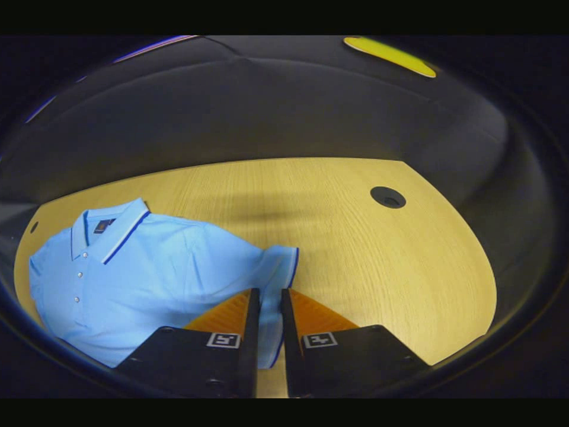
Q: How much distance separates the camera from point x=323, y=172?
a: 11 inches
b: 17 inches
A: a
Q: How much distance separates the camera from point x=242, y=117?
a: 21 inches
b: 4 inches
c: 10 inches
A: c
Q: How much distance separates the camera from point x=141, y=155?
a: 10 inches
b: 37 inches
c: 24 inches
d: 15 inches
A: a
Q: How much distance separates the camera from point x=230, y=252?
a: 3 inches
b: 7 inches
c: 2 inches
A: b
